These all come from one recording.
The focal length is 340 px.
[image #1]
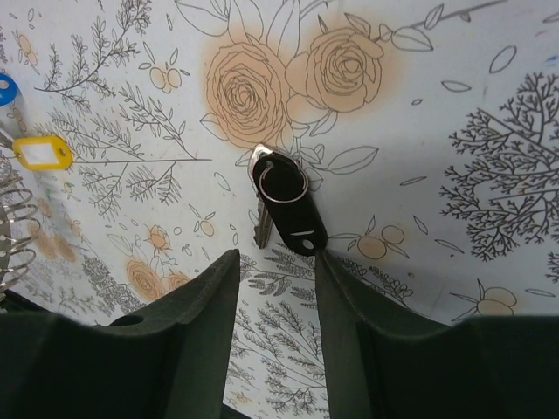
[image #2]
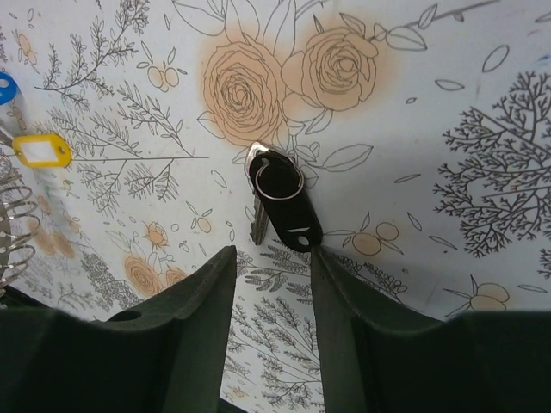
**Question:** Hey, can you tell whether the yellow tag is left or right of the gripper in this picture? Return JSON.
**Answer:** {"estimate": "left"}

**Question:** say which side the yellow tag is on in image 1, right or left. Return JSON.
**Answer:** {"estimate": "left"}

